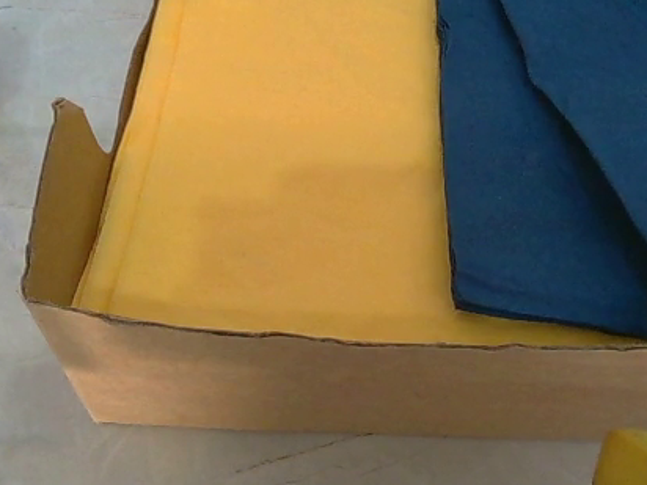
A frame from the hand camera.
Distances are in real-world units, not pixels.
Distance from pixel column 175, row 184 to pixel column 159, row 124? Roughly is fine. -> 2 centimetres.
Are the camera and pixel column 55, row 394 more than 40 centimetres apart? -> No.
Pixel column 175, row 184 or pixel column 19, row 211, farther from camera? -> Pixel column 19, row 211.
Camera distance of pixel column 435, row 142? Roughly is fine. -> 17 centimetres.
